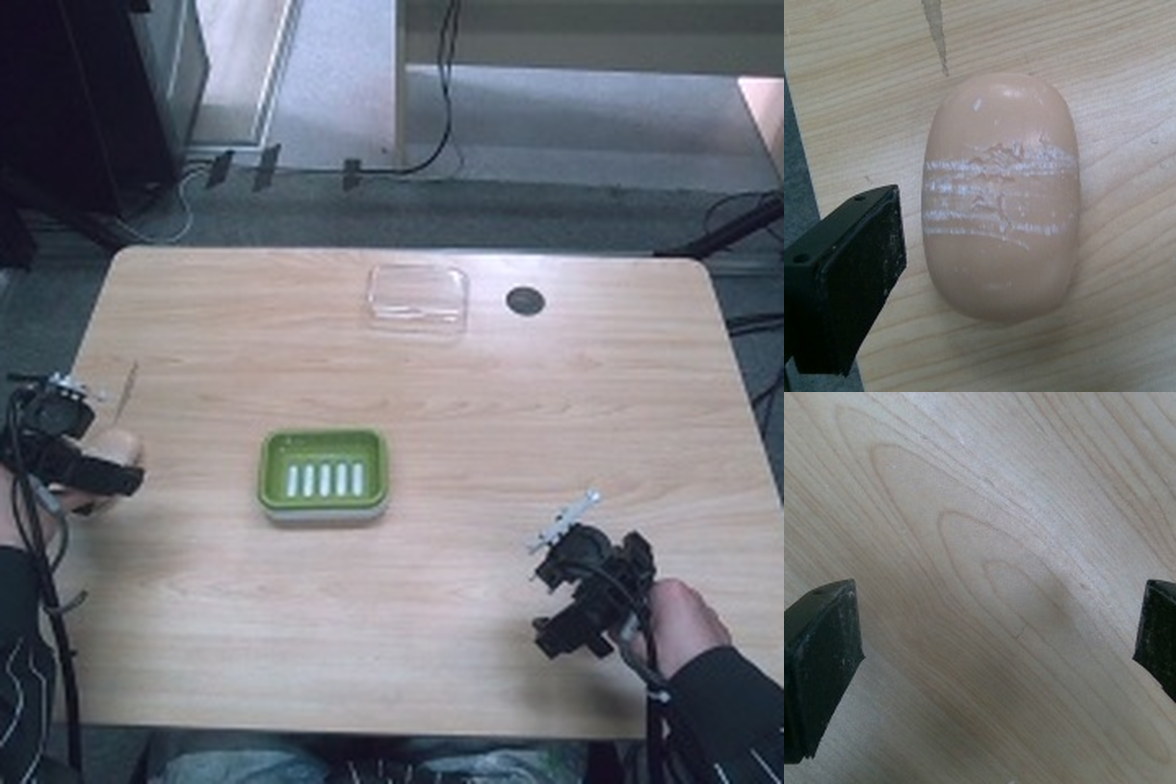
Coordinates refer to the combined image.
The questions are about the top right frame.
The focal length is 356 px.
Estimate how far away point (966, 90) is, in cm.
13.1
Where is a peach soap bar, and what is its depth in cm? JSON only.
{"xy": [1002, 195], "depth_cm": 11.9}
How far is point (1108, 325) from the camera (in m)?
0.138
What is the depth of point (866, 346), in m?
0.145
